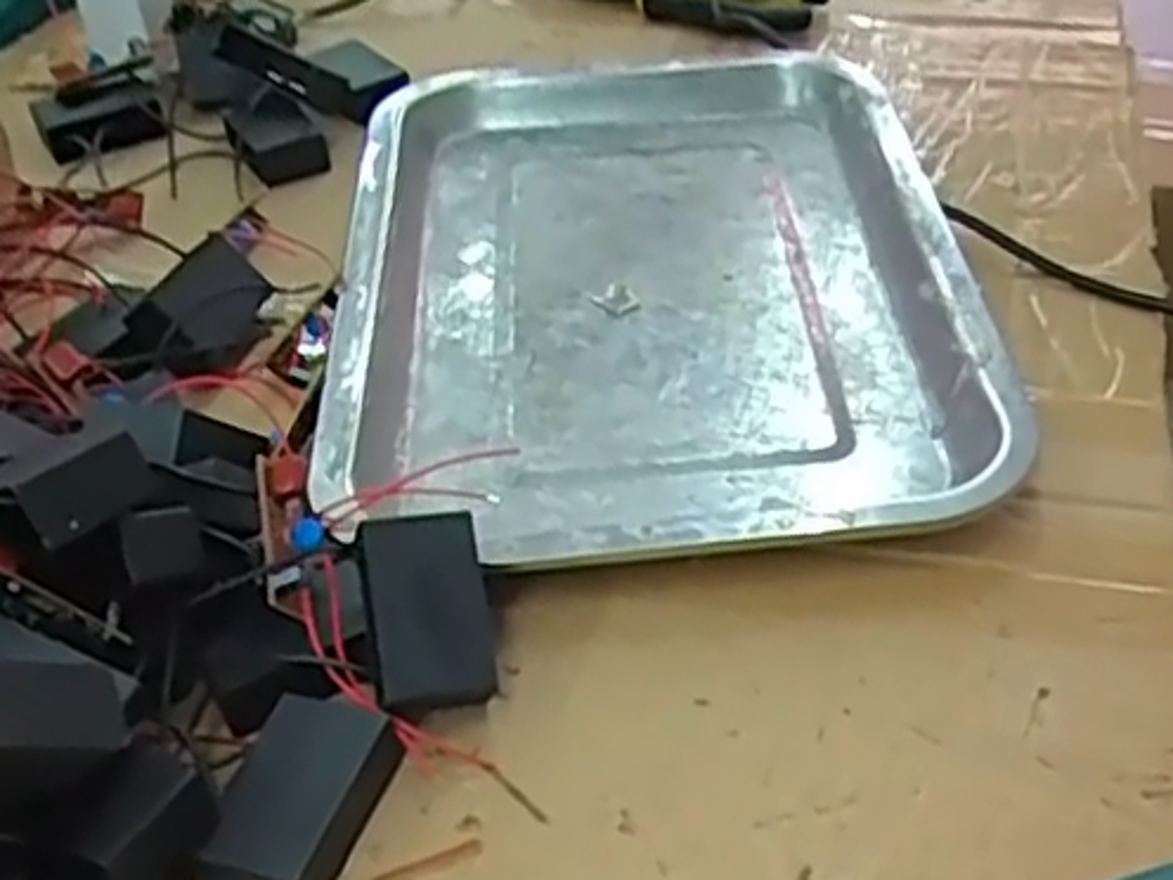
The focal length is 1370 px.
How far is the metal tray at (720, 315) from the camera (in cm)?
48.7
